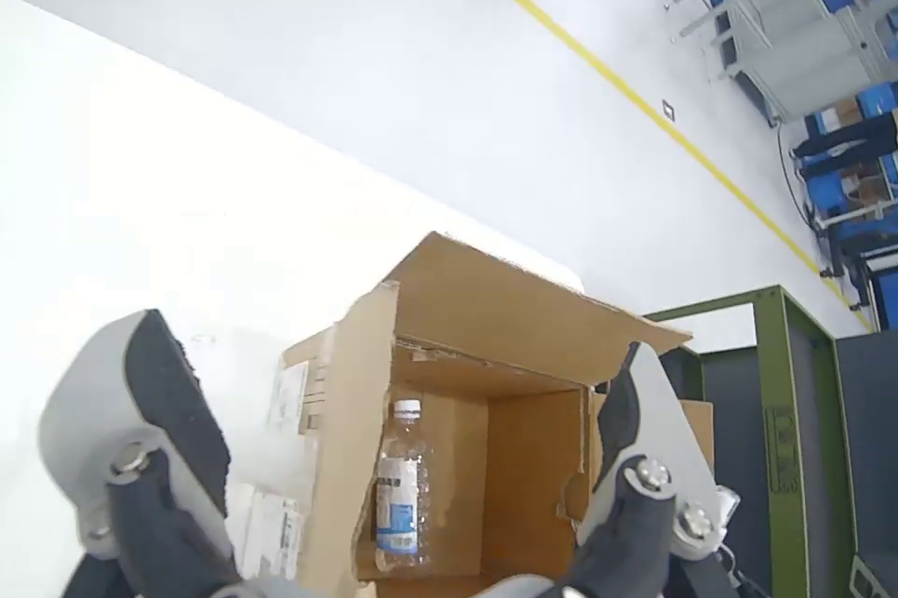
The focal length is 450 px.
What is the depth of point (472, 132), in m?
1.62
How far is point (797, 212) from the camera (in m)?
3.64
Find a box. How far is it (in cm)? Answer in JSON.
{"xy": [502, 355], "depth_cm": 41.1}
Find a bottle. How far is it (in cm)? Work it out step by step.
Position in the image: (403, 488)
Edge pixels: (400, 569), (403, 400)
Size in the image = √((403 - 400)² + (569 - 400)²) = 169 px
Actual size ≈ 17.4 cm
Distance from the camera = focal length × actual size / size in the image = 450 × 17.4 / 169 = 46.3 cm
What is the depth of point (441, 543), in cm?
53.1
